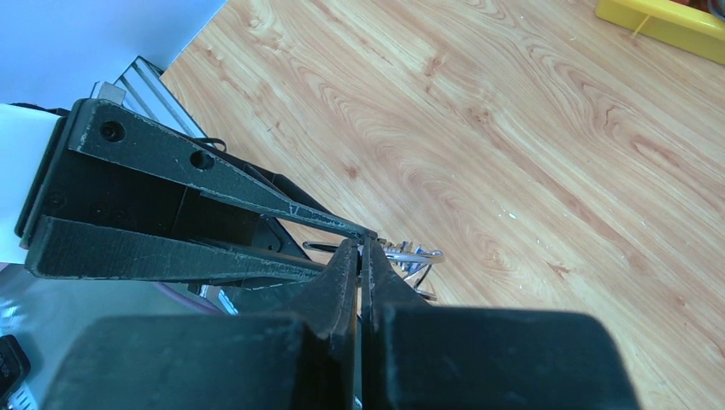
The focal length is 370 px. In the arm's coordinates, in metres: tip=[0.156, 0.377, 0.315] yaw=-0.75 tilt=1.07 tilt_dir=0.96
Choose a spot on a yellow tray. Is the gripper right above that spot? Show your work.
Yellow tray: at (660, 19)
Spot straight below the gripper: (419, 259)
Gap right in the image ≈ 0.254 m
Gap up in the image ≈ 0.237 m
Image right, in the arm's axes = (cos(yaw), sin(yaw)) = (cos(-0.75), sin(-0.75)) = (0.732, -0.682)
Image up, in the arm's axes = (-sin(yaw), cos(yaw)) = (0.682, 0.732)
Move = gap right × image right + gap up × image up = 0.254 × (0.732, -0.682) + 0.237 × (0.682, 0.732) = (0.348, 0.000) m
Target = tip + move = (0.156, 0.377) + (0.348, 0.000) = (0.504, 0.377) m
Length of the move = √(0.348² + 0.000²) = 0.348 m
Lined up (within 0.02 m)? 0.348 ≥ 0.02, so no
